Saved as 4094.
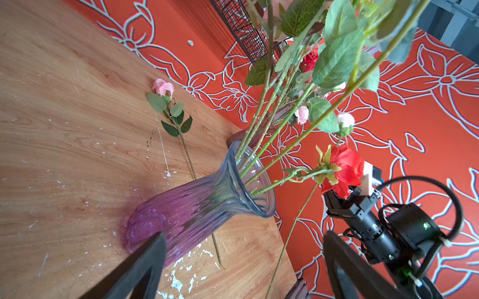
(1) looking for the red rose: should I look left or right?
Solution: right
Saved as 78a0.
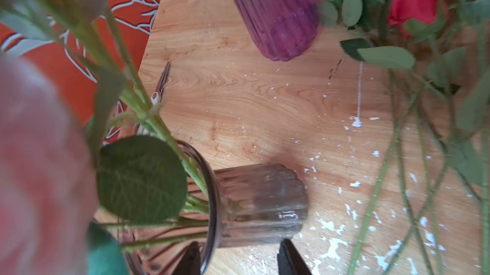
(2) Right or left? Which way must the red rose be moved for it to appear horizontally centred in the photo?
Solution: left
